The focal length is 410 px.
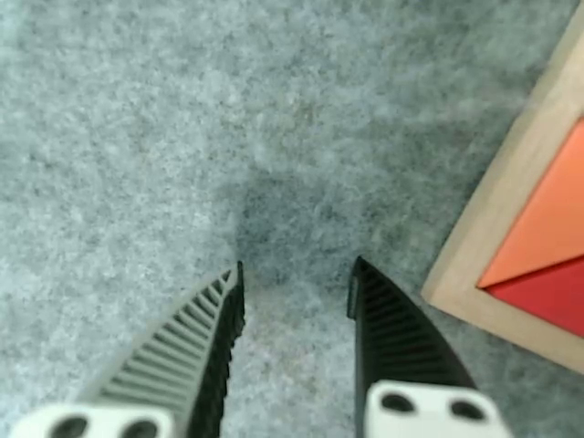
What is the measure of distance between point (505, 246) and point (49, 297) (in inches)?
4.95

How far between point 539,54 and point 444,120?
0.027 m

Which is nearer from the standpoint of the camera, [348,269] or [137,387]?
[137,387]

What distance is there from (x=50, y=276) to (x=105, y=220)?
0.080 ft

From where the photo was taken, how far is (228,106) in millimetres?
106

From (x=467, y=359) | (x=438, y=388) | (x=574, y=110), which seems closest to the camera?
(x=438, y=388)

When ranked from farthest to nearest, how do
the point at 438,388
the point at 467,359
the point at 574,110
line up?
the point at 467,359
the point at 574,110
the point at 438,388

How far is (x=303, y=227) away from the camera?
0.112 metres

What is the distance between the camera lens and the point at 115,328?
0.122m

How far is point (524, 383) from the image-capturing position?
0.121 meters

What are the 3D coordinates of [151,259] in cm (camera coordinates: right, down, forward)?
(-3.7, 1.3, 11.7)

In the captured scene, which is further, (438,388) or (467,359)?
(467,359)

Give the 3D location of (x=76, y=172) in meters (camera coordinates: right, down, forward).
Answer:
(-0.056, -0.012, 0.112)

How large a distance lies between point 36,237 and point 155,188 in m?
0.038

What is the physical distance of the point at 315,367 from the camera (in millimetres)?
122

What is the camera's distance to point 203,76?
0.104 metres

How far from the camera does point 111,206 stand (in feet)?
0.374

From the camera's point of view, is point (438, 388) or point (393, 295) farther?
point (393, 295)

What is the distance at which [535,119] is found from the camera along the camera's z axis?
0.097 metres

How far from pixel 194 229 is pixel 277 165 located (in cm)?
2.9

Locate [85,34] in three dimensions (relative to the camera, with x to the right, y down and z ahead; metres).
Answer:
(-0.049, -0.045, 0.104)

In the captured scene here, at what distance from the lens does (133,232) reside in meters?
0.115

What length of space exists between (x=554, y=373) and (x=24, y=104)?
16.5 cm
